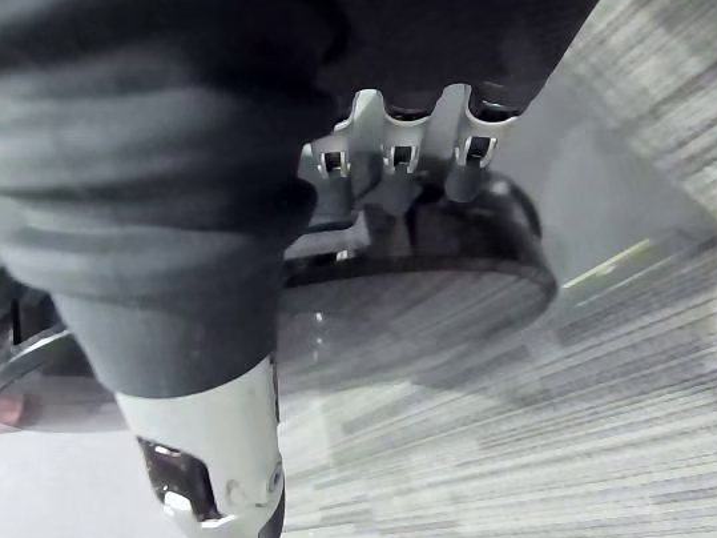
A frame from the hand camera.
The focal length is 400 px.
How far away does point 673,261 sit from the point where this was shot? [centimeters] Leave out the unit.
50.8
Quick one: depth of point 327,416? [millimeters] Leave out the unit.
1016
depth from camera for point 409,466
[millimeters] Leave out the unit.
807
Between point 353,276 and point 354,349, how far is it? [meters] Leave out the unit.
0.095
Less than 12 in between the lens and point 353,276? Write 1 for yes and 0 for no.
1
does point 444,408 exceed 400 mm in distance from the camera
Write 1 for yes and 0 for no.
1
